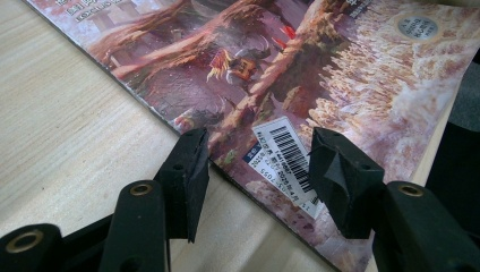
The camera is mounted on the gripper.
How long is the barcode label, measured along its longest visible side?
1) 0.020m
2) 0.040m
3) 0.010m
2)
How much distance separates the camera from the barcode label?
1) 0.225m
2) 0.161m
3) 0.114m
3)
